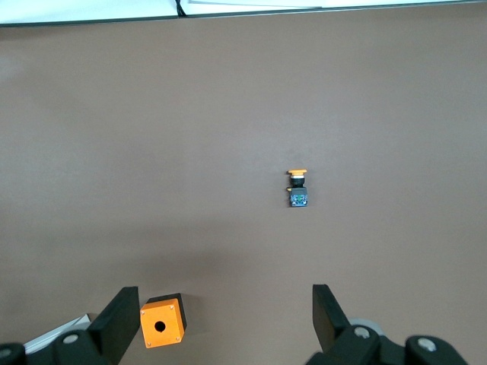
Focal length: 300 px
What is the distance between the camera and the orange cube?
Roughly 0.578 meters.
